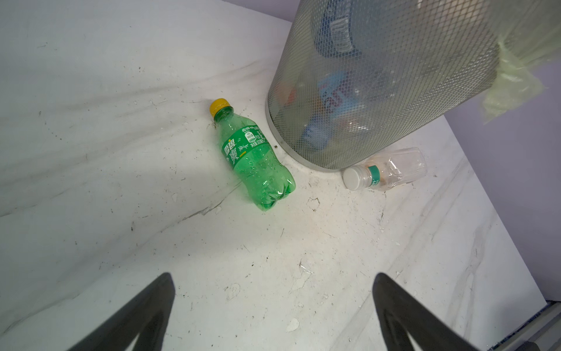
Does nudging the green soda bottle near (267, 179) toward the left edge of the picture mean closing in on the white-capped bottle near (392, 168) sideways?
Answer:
no
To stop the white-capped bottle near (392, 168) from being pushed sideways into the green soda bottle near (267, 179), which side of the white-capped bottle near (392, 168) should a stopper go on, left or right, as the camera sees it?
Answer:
left
